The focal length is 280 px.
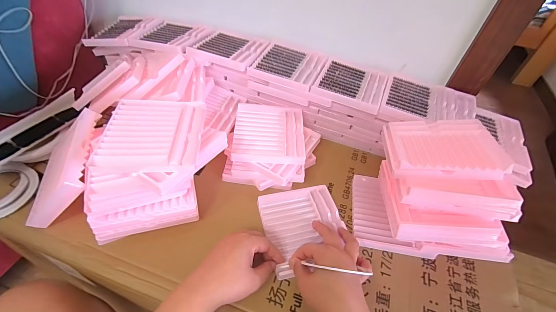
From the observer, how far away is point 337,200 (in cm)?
51.4

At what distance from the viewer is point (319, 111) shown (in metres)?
0.581

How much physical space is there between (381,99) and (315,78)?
133 mm

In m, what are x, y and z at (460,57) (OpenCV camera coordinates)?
(0.372, -0.201, 0.566)

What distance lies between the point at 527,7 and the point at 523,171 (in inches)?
11.06

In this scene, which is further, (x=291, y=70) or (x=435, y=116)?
(x=291, y=70)

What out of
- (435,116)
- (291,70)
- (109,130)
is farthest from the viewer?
(291,70)

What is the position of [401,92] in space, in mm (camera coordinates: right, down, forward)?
(247, -128, 556)

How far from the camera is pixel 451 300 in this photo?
1.320 feet

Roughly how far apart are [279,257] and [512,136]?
51.0 centimetres

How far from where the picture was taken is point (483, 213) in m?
0.367

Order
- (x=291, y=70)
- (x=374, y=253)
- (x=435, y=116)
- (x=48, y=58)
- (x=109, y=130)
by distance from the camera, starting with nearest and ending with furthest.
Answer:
1. (x=109, y=130)
2. (x=374, y=253)
3. (x=435, y=116)
4. (x=291, y=70)
5. (x=48, y=58)

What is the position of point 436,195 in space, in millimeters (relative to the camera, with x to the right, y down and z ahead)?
(222, 55, 388)

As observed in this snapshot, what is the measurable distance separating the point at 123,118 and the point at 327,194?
0.357 m

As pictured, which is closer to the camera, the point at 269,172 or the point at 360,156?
the point at 269,172

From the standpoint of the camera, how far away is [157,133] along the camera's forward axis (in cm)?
41.9

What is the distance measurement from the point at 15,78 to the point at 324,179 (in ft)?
2.408

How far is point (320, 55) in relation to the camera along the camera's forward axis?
61.4cm

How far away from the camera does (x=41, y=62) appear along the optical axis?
2.309 feet

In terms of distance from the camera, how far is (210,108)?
21.58 inches

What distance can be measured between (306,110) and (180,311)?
42.2cm

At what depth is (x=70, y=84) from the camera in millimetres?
794

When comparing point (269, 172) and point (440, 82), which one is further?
point (440, 82)
